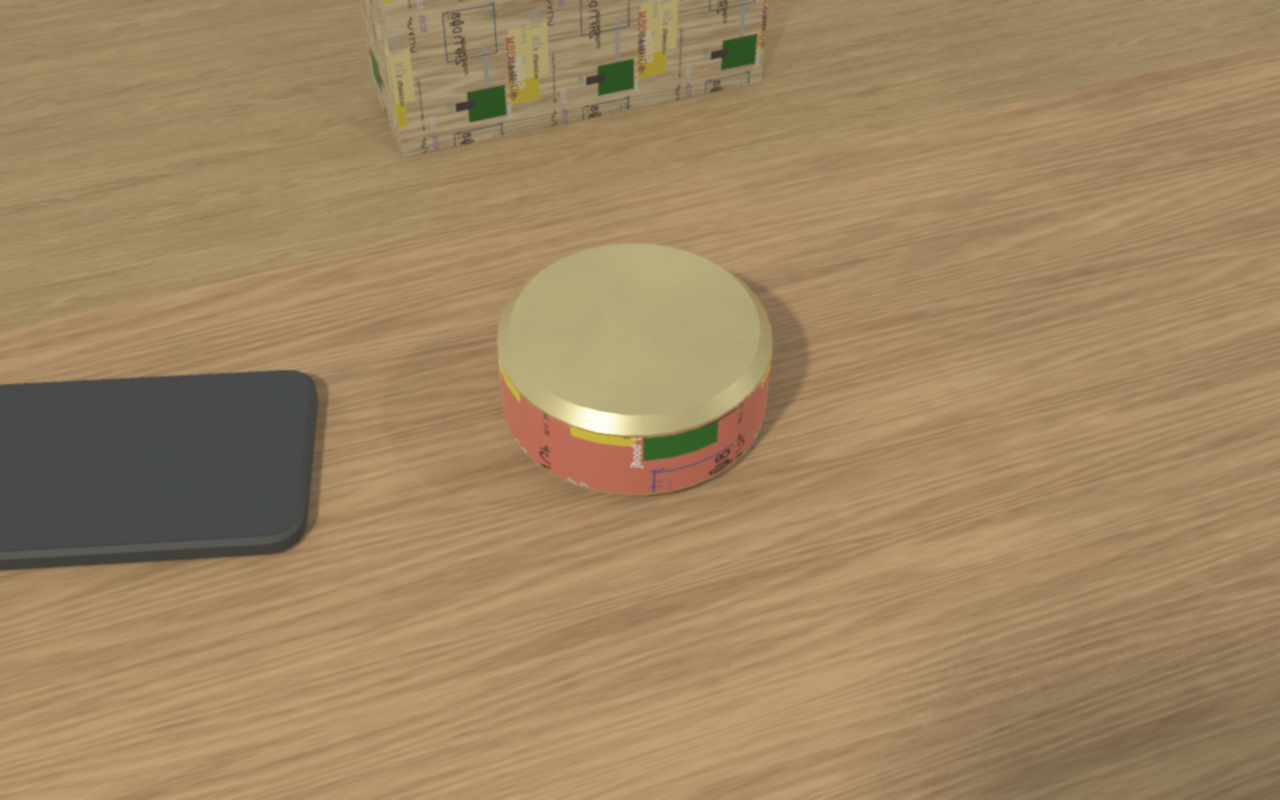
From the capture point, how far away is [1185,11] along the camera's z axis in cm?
196.4

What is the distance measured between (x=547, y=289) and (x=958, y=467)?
5.52 inches

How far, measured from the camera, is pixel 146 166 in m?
1.704

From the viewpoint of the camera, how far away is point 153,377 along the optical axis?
469mm

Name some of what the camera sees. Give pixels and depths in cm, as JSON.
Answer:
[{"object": "can", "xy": [634, 368], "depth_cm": 43.6}]

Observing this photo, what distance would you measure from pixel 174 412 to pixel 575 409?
0.131m

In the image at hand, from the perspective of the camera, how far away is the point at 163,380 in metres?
0.468

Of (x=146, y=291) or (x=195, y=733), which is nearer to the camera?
(x=195, y=733)

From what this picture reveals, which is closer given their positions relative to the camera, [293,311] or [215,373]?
[215,373]

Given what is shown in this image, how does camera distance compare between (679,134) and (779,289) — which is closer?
(779,289)

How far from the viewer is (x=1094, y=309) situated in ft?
1.667

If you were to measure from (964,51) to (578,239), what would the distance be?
1.482 meters

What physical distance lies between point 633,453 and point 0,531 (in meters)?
0.185

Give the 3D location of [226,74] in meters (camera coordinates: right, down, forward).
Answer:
(-0.519, -0.408, 1.836)

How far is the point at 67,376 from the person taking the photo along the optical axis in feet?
1.575

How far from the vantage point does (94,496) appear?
434mm

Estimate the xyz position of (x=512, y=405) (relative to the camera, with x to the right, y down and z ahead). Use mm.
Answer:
(-39, 2, 445)

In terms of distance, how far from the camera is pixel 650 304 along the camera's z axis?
0.455 meters
